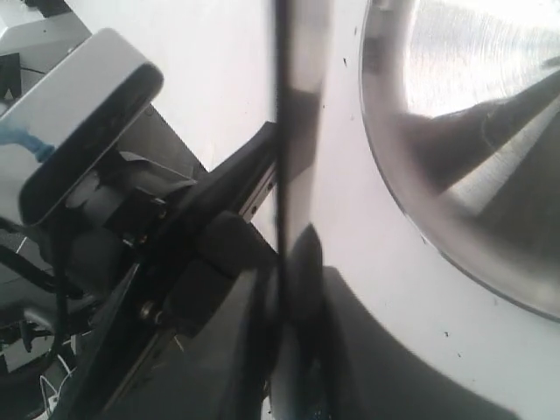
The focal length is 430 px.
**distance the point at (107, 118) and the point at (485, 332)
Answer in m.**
In the real scene, the point at (107, 118) and the point at (485, 332) are separated by 0.241 m, point to point.

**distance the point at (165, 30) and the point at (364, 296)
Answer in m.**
In the real scene, the point at (165, 30) and the point at (364, 296) are separated by 0.402 m, point to point.

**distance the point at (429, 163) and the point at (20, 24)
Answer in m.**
In the real scene, the point at (429, 163) and the point at (20, 24) are separated by 1.473 m, point to point.

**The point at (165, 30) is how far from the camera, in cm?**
The distance from the camera to the point at (165, 30) is 53.6 cm.

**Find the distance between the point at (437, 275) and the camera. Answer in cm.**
Measured from the camera, the point at (437, 275) is 28.2 cm away.

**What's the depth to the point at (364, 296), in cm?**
The point at (364, 296) lies at roughly 33.4 cm from the camera.

